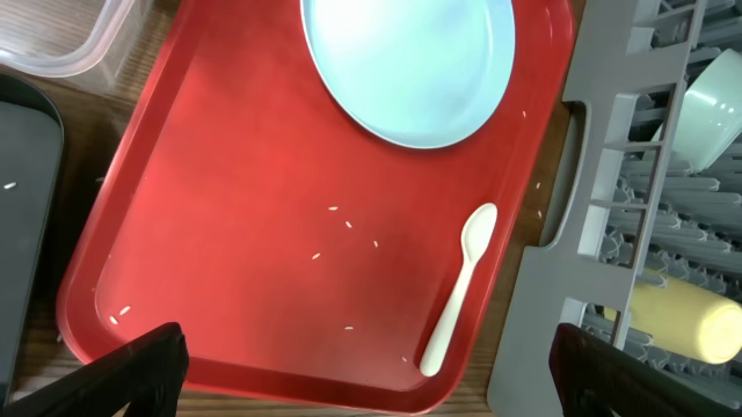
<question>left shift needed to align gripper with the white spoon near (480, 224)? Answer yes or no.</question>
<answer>no</answer>
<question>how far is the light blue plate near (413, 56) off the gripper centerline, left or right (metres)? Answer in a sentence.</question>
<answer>Taken left-right from the claw, the light blue plate near (413, 56) is located 0.033 m to the right.</answer>
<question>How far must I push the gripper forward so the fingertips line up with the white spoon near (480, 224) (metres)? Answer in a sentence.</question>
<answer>The fingertips would come level with the white spoon near (480, 224) after a forward move of 0.221 m.</answer>
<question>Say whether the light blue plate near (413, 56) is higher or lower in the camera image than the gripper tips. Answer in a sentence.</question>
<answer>In the camera image, the light blue plate near (413, 56) appears higher than the gripper tips.</answer>
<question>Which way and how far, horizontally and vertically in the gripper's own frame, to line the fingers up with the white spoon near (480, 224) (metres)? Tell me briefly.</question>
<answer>You'd move 0.096 m to the right and 0.085 m down.</answer>
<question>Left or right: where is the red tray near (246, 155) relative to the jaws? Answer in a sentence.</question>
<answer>Aligning the TCP with the red tray near (246, 155) requires a shift to the left.</answer>
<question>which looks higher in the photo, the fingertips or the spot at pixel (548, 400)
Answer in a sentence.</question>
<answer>The fingertips are higher in the photo.</answer>
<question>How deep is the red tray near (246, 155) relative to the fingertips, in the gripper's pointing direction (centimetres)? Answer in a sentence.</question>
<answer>Measured along the approach axis, the fingertips are short of the red tray near (246, 155) by 16.8 cm.</answer>
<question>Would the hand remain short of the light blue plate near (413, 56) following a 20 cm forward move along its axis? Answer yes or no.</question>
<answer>yes</answer>
